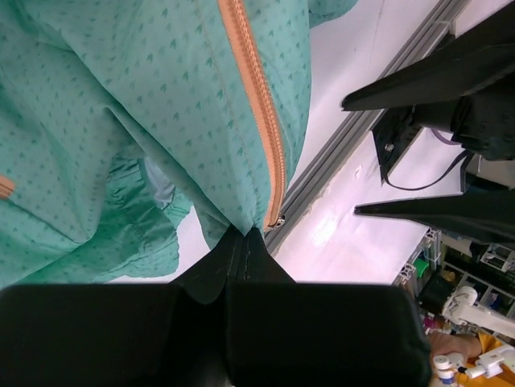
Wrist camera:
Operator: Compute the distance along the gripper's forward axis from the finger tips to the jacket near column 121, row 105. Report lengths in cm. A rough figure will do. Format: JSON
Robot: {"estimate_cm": 2}
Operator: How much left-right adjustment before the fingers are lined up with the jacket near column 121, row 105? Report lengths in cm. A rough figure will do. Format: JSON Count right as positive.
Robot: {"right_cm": -5}
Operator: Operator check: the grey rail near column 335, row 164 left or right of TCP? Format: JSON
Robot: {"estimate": "right"}
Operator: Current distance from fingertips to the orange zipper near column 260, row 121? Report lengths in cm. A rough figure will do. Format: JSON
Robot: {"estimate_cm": 6}
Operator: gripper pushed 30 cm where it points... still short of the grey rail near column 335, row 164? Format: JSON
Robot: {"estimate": false}
